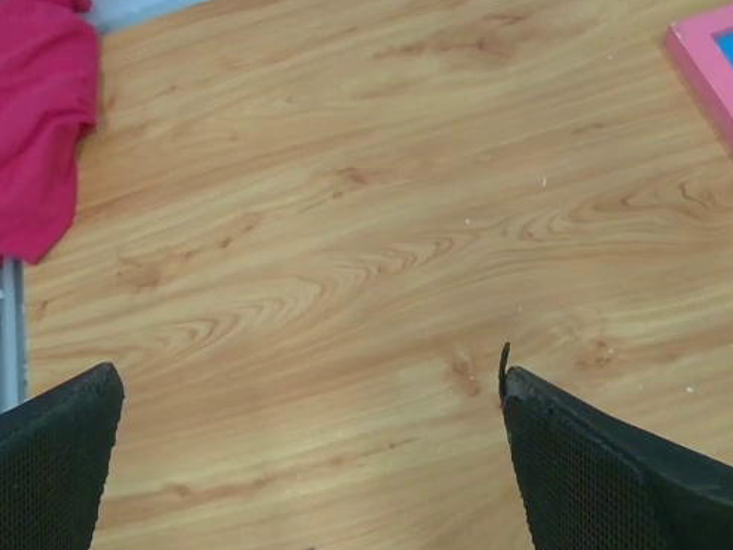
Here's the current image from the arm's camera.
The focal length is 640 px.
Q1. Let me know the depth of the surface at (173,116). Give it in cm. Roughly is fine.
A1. 56 centimetres

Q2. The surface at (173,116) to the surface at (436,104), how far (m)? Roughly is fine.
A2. 0.23 metres

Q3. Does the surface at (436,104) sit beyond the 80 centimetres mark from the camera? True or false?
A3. False

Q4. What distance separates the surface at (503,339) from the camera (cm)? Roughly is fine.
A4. 45 centimetres

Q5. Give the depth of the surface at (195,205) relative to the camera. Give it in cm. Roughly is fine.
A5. 52 centimetres

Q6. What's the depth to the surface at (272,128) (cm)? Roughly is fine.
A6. 54 centimetres

